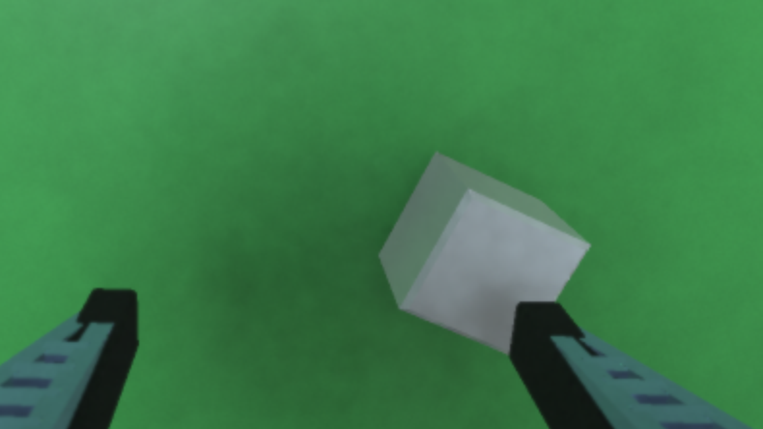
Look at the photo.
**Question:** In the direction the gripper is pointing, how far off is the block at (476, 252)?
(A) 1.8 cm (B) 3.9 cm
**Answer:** A

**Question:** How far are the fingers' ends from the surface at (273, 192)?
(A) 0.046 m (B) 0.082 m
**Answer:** A

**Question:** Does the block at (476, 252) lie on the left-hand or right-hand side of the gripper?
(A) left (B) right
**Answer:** B

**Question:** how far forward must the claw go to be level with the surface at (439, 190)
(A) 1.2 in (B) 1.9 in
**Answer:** A

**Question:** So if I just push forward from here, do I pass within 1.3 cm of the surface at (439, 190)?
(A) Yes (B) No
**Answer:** B

